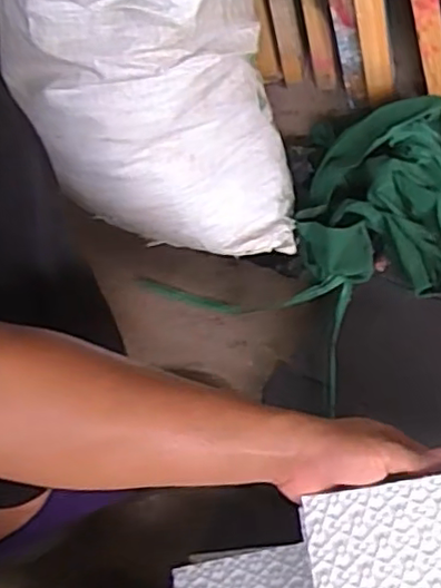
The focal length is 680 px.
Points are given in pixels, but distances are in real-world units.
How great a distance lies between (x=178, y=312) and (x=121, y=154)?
23.5 centimetres

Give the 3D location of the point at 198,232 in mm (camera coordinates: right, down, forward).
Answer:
(-25, -79, 847)

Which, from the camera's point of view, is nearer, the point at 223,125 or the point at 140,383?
the point at 140,383

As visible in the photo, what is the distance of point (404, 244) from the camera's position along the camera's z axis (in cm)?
84.6

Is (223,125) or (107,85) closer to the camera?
(107,85)

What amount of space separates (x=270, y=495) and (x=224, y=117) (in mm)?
430

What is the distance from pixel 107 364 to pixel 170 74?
1.171ft

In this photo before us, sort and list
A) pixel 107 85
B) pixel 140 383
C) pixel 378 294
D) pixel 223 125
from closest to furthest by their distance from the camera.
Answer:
pixel 140 383 < pixel 107 85 < pixel 223 125 < pixel 378 294

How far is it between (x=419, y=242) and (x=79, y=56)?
0.461m

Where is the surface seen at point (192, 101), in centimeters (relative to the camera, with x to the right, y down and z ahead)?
(-3.1, -21.7, 75.3)

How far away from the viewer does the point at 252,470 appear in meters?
0.541

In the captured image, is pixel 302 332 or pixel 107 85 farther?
pixel 302 332

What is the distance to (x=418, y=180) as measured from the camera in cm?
85.0

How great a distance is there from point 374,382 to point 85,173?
457 millimetres

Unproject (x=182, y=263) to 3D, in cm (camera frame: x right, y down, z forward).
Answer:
(-4.8, -4.4, 91.8)

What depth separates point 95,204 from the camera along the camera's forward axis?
840 millimetres

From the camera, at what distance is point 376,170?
2.775 ft

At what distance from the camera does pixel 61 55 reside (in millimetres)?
682

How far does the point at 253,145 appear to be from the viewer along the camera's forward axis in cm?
83.8

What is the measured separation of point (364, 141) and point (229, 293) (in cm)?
28.0

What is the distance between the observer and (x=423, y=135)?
875mm

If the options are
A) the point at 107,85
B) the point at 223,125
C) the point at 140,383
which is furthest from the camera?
the point at 223,125

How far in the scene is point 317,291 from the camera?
833 millimetres
